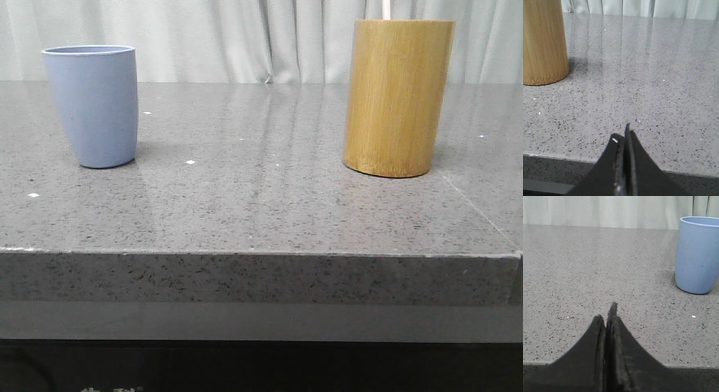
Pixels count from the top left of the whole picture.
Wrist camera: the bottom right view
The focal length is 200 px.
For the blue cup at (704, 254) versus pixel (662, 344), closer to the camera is pixel (662, 344).
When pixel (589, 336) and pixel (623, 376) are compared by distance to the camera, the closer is pixel (623, 376).
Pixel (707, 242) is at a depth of 26.9 cm.
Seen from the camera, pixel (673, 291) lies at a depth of 32.5 cm.
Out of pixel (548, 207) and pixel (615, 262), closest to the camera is pixel (615, 262).
